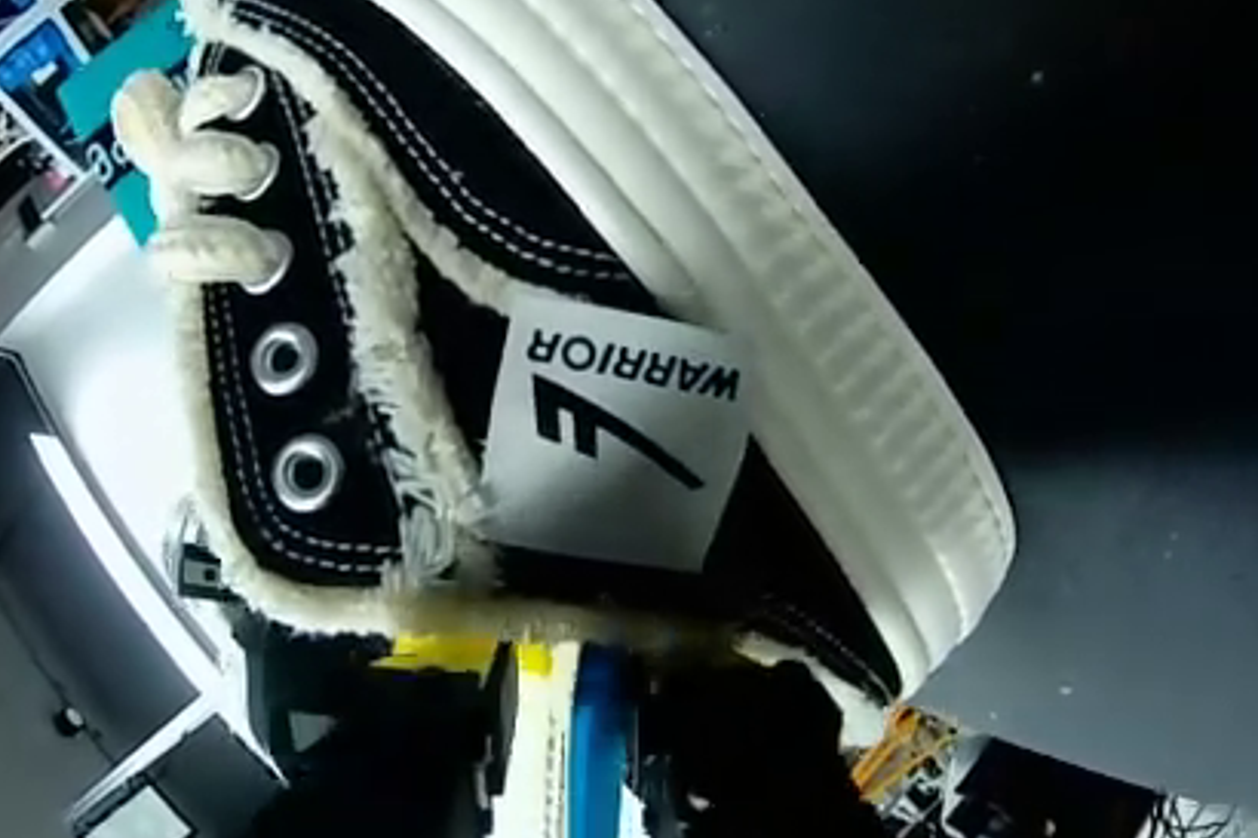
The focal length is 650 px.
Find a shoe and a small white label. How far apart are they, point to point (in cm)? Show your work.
Shoe: at (443, 121), depth ≈ 9.3 cm
Small white label: at (621, 406), depth ≈ 8.9 cm
Offset across the image ≈ 5.0 cm
Depth offset = 9.3 - 8.9 = 0.4 cm
Total distance = √(offset across the image² + depth offset²) = √(5.0² + 0.4²) = 5.0 cm
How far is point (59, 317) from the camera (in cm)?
284.8
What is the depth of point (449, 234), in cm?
9.5
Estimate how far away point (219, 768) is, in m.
2.401
